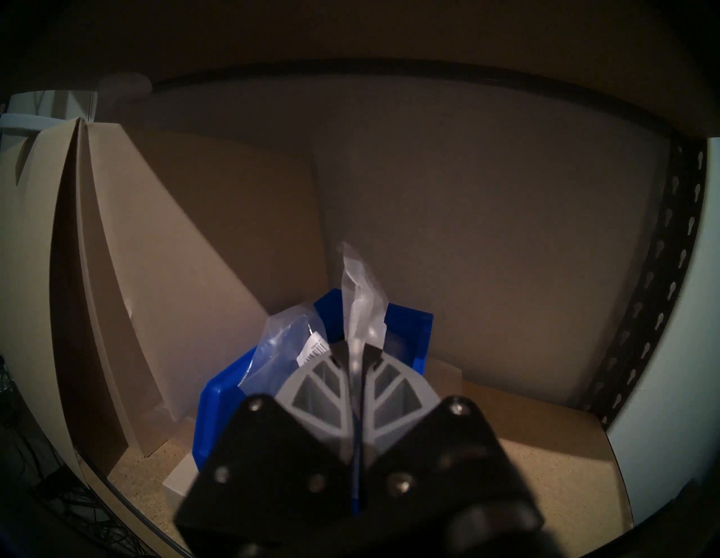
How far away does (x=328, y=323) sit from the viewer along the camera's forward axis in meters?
0.265

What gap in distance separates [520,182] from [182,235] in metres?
0.327

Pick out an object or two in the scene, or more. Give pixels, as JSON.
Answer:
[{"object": "barcode label", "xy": [314, 348]}, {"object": "crinkly clear bag", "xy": [360, 308]}]

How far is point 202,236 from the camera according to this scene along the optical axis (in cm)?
17.9

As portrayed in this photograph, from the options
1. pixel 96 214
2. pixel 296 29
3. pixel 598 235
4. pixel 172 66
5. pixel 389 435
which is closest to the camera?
pixel 389 435

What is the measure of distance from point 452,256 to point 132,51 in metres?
0.462

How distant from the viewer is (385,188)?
1.118 feet

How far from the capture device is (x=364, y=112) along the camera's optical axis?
1.051 ft

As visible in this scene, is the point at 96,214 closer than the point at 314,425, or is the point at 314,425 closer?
the point at 314,425

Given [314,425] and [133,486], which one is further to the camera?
[133,486]

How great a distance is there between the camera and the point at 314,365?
10.3cm

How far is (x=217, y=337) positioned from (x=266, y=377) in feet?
0.178

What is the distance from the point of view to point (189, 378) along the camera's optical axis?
0.160m

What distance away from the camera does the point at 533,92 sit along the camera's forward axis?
24.9cm

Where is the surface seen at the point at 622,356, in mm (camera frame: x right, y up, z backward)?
(329, -98, -281)

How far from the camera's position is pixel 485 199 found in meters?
0.305

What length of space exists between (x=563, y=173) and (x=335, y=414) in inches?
13.14

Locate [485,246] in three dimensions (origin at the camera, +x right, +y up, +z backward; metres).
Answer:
(0.153, 0.037, -0.320)
